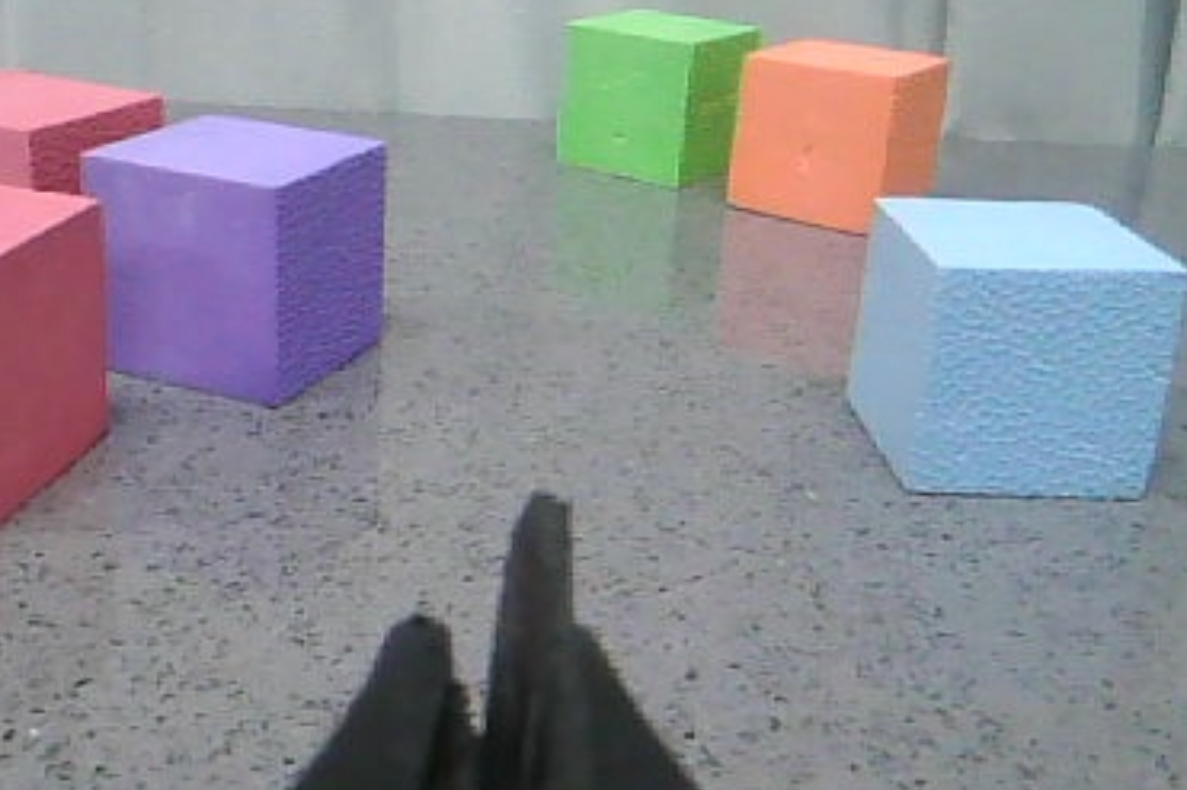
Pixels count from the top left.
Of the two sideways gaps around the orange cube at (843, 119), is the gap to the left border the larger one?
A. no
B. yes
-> B
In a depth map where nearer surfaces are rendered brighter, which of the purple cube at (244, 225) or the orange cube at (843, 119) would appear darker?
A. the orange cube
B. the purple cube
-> A
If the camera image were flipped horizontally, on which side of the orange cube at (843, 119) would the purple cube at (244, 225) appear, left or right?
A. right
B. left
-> A
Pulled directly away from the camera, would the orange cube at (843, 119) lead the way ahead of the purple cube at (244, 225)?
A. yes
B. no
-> A
